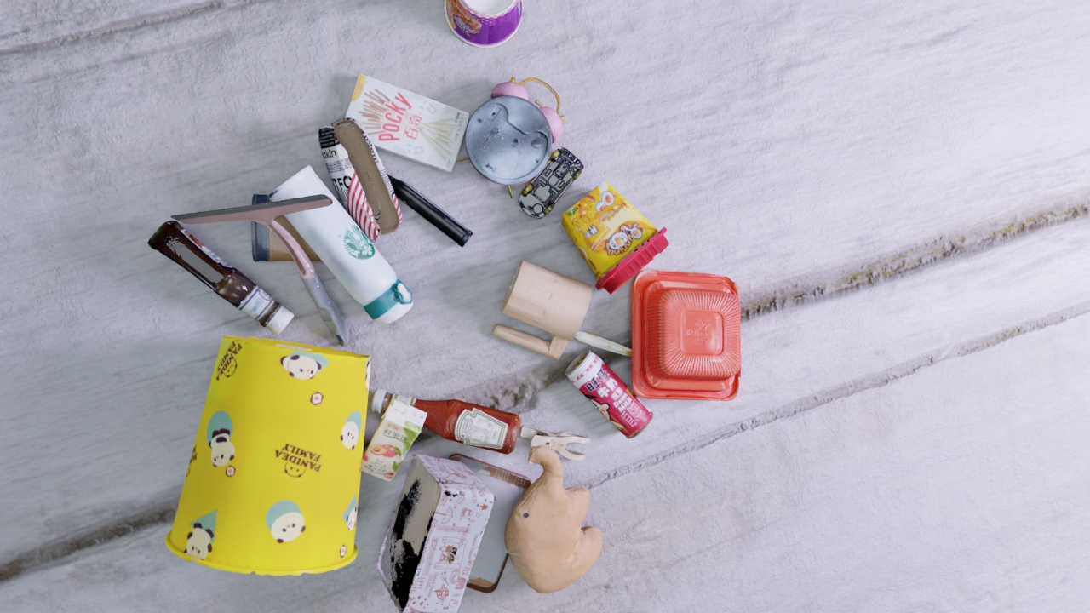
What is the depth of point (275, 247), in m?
1.032
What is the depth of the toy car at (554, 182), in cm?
108.8
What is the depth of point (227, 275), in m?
0.997
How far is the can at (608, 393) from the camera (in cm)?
111.2
